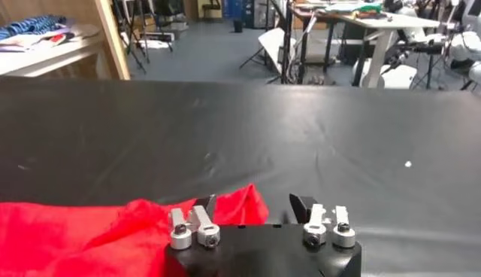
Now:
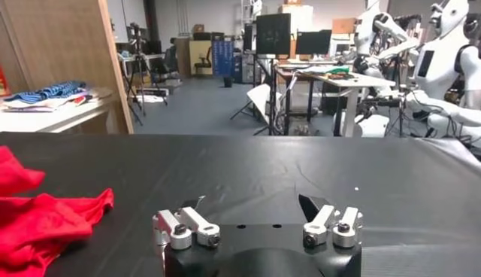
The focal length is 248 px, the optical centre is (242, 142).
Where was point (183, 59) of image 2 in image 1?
[190, 0]
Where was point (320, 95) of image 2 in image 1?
[340, 42]
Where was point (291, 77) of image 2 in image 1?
[309, 17]
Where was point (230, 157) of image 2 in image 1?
[230, 112]
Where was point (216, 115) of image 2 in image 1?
[225, 63]
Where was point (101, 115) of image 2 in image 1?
[89, 58]
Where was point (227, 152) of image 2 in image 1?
[227, 105]
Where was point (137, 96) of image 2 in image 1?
[140, 41]
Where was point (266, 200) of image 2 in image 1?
[277, 178]
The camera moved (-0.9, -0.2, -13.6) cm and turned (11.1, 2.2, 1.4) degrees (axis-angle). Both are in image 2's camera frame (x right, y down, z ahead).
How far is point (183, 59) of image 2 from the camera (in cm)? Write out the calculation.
In image 1: (190, 0)
Lens distortion: small
With the camera's turn undone = (190, 0) rotated by (-11.1, -2.2, -1.4) degrees = (182, 58)
Parallax in x = 182 − 183 = -1 px, too small to triangulate
Depth by eye ≈ 692.6 cm
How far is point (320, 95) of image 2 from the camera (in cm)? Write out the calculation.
In image 1: (340, 42)
Lens distortion: small
With the camera's turn undone = (340, 42) rotated by (-11.1, -2.2, -1.4) degrees = (322, 93)
Parallax in x = 322 − 320 = 2 px, too small to triangulate
Depth by eye ≈ 387.9 cm
